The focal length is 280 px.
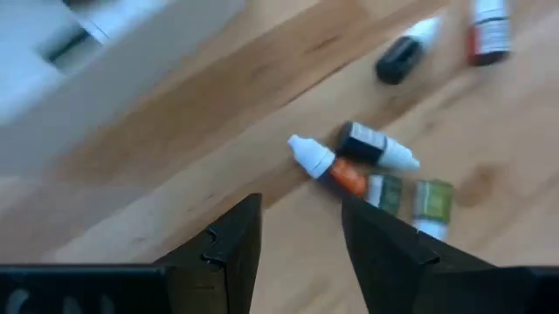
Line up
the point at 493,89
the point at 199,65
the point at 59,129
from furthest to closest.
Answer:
1. the point at 493,89
2. the point at 199,65
3. the point at 59,129

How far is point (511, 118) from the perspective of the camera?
0.191 meters

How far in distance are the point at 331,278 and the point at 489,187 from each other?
4.73 inches

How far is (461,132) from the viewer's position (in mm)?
185

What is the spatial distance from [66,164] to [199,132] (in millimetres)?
74

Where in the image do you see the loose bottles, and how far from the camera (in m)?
[389, 194], 0.157 m

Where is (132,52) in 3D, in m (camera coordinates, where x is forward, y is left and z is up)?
(0.136, 0.072, 0.052)

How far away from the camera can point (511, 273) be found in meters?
0.040

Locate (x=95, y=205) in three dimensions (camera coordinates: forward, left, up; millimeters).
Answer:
(155, 103, -25)

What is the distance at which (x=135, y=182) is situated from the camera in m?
0.159

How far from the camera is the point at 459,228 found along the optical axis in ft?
0.586

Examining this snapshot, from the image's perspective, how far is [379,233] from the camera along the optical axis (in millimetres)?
77

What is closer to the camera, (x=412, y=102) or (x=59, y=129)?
(x=59, y=129)

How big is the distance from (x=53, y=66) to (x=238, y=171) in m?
0.119

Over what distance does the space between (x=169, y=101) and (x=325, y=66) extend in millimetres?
97

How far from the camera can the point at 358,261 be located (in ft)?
0.300

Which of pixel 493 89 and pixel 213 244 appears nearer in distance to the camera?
pixel 213 244

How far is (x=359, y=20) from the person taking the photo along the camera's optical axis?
0.184 metres
